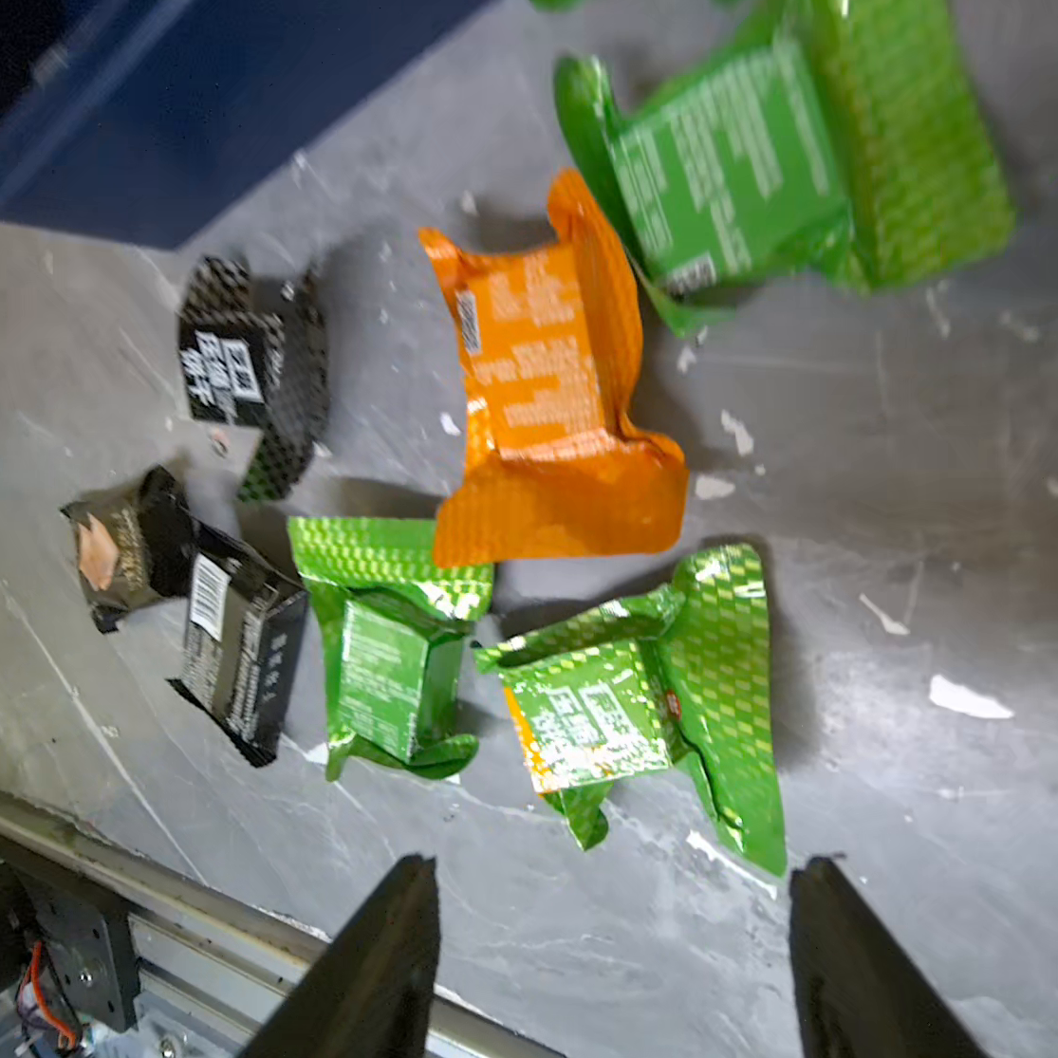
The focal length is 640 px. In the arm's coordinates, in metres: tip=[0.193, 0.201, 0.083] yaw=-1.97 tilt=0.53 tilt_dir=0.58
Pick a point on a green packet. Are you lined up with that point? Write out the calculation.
Green packet: at (642, 705)
Where the gripper would land: (717, 713)
Offset right in the picture ~ -0.018 m
Offset up in the picture ~ -0.001 m
Picture right, in the arm's axes = (cos(yaw), sin(yaw)) = (cos(-1.97), sin(-1.97)) = (-0.389, -0.921)
Picture up, in the arm's axes = (-sin(yaw), cos(yaw)) = (0.921, -0.389)
Move = offset right * picture right + offset up * picture up = -0.018 * (-0.389, -0.921) + (-0.001) * (0.921, -0.389) = (0.006, 0.017) m
New position = tip + move = (0.193, 0.201) + (0.006, 0.017) = (0.199, 0.218) m
Length of the move = sqrt(0.006**2 + 0.017**2) = 0.018 m
Lined up (within 0.02 m)? 0.018 < 0.02, so yes
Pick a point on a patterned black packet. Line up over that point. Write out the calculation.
Patterned black packet: at (244, 368)
Where the gripper would land: (717, 713)
Offset right in the picture ~ -0.146 m
Offset up in the picture ~ 0.075 m
Picture right, in the arm's axes = (cos(yaw), sin(yaw)) = (cos(-1.97), sin(-1.97)) = (-0.389, -0.921)
Picture up, in the arm's axes = (-sin(yaw), cos(yaw)) = (0.921, -0.389)
Move = offset right * picture right + offset up * picture up = -0.146 * (-0.389, -0.921) + 0.075 * (0.921, -0.389) = (0.126, 0.105) m
New position = tip + move = (0.193, 0.201) + (0.126, 0.105) = (0.319, 0.306) m
Length of the move = sqrt(0.126**2 + 0.105**2) = 0.164 m
Lined up to begin with (within 0.02 m)? 0.164 >= 0.02, so no
